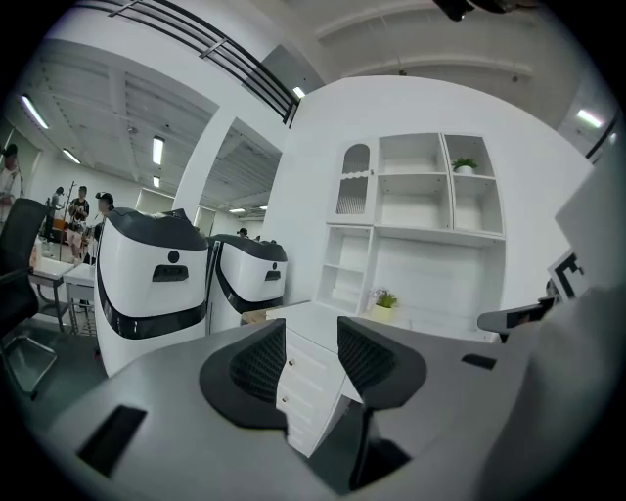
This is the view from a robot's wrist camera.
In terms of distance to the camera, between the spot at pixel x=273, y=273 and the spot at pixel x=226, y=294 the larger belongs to the spot at pixel x=273, y=273.
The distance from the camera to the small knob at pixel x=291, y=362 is 47.6 centimeters.
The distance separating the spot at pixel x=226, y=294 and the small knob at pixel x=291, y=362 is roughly 59.4 centimeters.
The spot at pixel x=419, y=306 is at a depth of 74.6 centimeters.
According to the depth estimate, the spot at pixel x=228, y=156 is 222.0 centimeters from the camera.
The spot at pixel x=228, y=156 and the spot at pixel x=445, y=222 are 316.4 centimeters apart.
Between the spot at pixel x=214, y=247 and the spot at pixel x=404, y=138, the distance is 147.4 centimeters.
